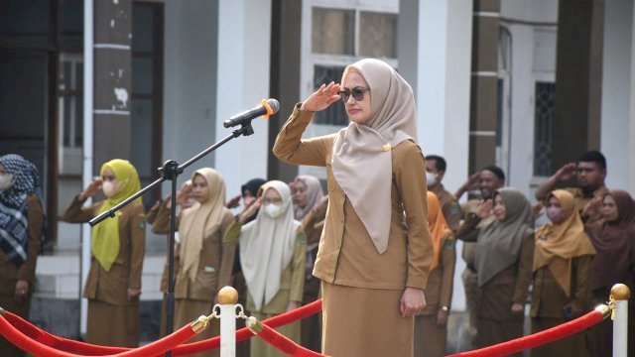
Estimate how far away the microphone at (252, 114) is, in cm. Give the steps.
Edges: (223, 123), (279, 104)
Physical size parallel to the image plane ≈ 27.8 cm
Size in pixels = √((279 - 223)² + (123 - 104)²) = 59 px
Focal length ≈ 2590 px
Depth = focal length · physical size / size in pixels = 2590 · 27.8 / 59 = 1220.4 cm
